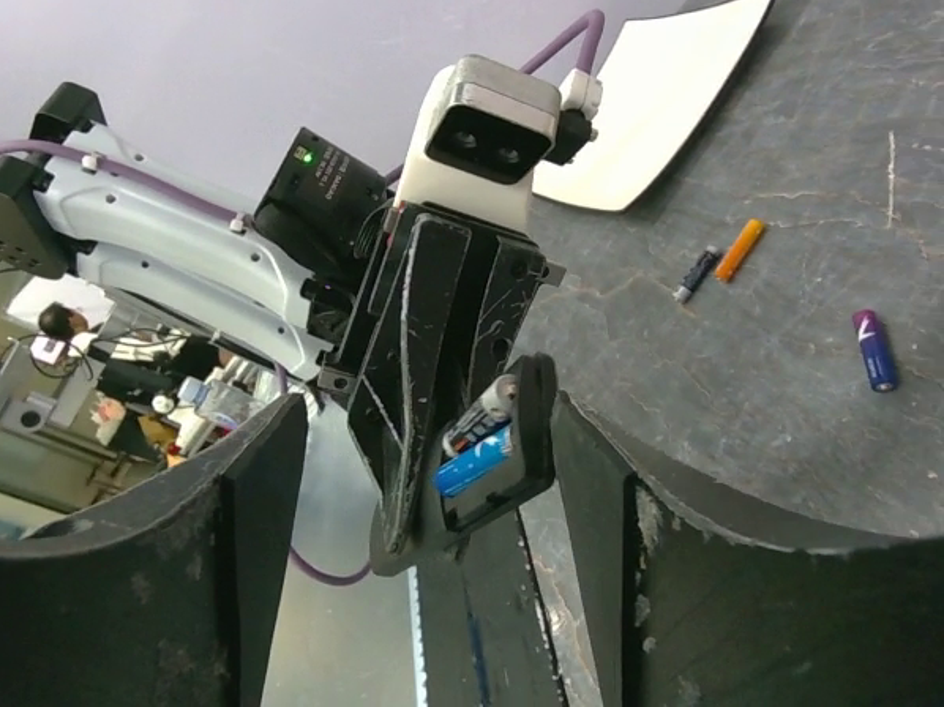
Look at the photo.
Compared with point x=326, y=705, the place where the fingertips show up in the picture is higher.
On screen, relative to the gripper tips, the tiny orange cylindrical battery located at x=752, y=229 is higher.
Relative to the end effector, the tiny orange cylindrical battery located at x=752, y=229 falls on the right.
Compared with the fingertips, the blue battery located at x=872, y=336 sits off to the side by 214mm right.
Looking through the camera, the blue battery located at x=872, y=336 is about 295mm away.
